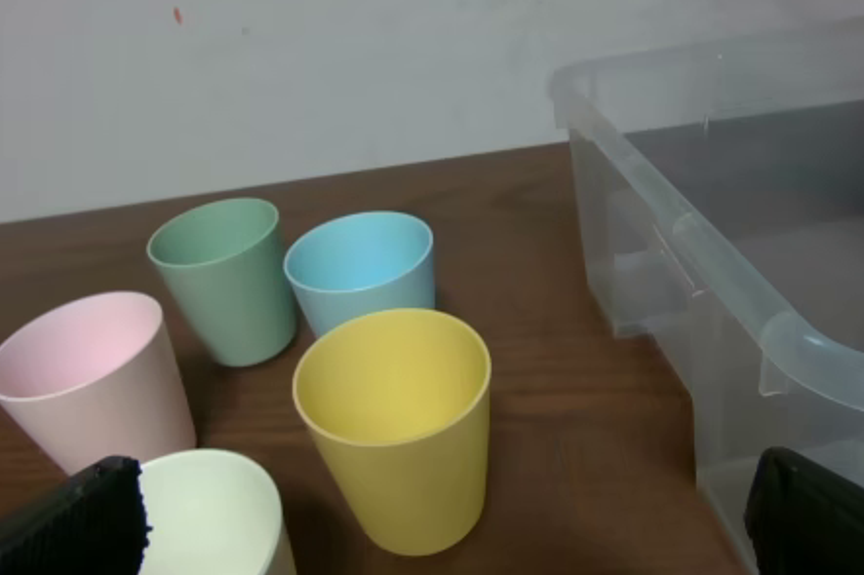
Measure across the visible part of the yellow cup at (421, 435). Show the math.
Actual size: about 9.9 cm
Edges: (360, 317), (469, 527)
Size in pixels = sqrt((469 - 360)^2 + (527 - 317)^2) = 237 px
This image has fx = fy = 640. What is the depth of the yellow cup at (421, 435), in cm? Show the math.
Distance from the camera = focal length * actual size / size in pixels = 640 * 9.9 / 237 = 26.7 cm
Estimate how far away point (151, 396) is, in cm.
29.1
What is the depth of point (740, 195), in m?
0.400
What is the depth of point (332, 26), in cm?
53.4
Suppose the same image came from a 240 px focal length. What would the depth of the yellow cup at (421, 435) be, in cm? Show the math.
Distance from the camera = focal length * actual size / size in pixels = 240 * 9.9 / 237 = 10.0 cm
